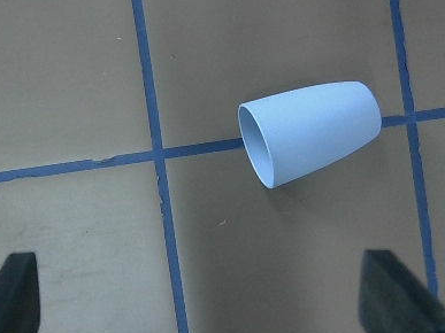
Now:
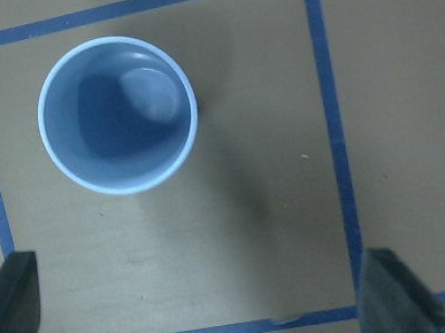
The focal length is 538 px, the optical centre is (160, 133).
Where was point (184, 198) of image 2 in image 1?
[34, 65]
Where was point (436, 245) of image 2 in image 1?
[208, 107]
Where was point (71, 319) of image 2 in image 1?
out of view
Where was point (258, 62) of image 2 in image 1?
out of view
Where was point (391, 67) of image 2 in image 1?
out of view
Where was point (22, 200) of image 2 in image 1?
out of view
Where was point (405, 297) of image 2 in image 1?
on the gripper
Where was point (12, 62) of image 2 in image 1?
out of view
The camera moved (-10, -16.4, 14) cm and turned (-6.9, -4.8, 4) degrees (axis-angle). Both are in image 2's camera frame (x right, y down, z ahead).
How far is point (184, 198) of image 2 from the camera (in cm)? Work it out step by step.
Same point in image 1: (34, 65)
Lens distortion: small
Without the rotation = (34, 65) rotated by (6.9, 4.8, -4) degrees = (72, 7)
Disparity in y = 7 − 198 = -191 px
Pixels from centre = 7 − 133 = -126 px
Depth = (focal length × move down − pixels from centre × move ahead) ÷ disparity = (538 × (-16.4) − (-126) × 14) ÷ (-191) = (-8823.2 − (-1764)) ÷ (-191) = -7059.2 ÷ (-191) = 37.0 cm
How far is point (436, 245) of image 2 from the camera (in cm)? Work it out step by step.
Same point in image 1: (208, 107)
Lens distortion: small
Without the rotation = (208, 107) rotated by (6.9, 4.8, -4) degrees = (251, 36)
Disparity in y = 36 − 245 = -209 px
Pixels from centre = 36 − 133 = -97 px
Depth = (focal length × move down − pixels from centre × move ahead) ÷ disparity = (538 × (-16.4) − (-97) × 14) ÷ (-209) = (-8823.2 − (-1358)) ÷ (-209) = -7465.2 ÷ (-209) = 35.7 cm
